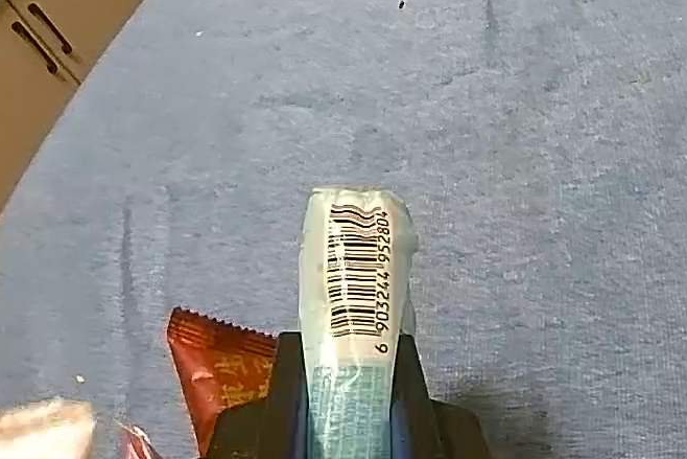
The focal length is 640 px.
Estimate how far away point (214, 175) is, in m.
0.310
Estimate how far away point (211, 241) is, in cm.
27.7
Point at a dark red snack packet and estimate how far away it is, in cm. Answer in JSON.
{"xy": [222, 362], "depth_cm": 18.0}
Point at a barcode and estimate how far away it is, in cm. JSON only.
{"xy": [361, 235], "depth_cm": 10.8}
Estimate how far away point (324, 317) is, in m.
0.103
